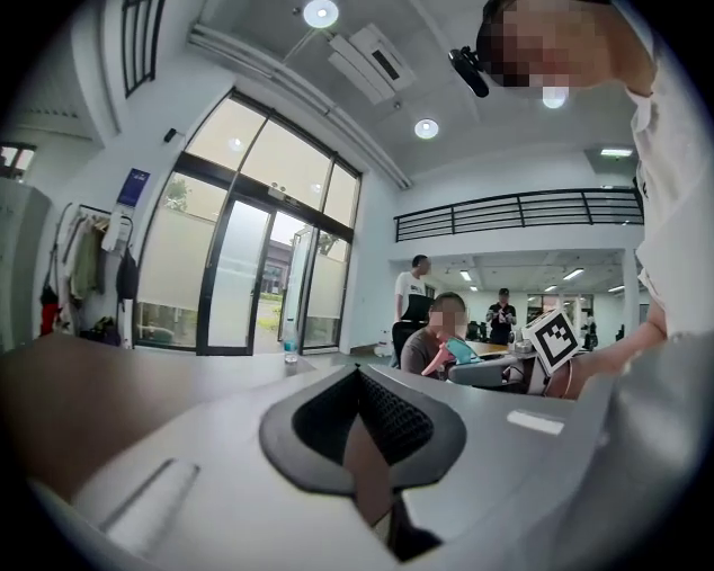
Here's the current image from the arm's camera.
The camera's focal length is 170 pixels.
Input: Need to know the nearer one: the surface at (x=409, y=135) or the surface at (x=262, y=176).
Output: the surface at (x=262, y=176)
Input: Give me the depth of the surface at (x=372, y=131).
Output: 3.47 m
Input: Looking at this photo, what's the depth of the surface at (x=358, y=354)?
Output: 3.51 m
Input: The surface at (x=427, y=264) is how far from the camera?
Output: 2.02 m
Input: How far from the surface at (x=372, y=131) is the surface at (x=358, y=354)?
Output: 5.43 m
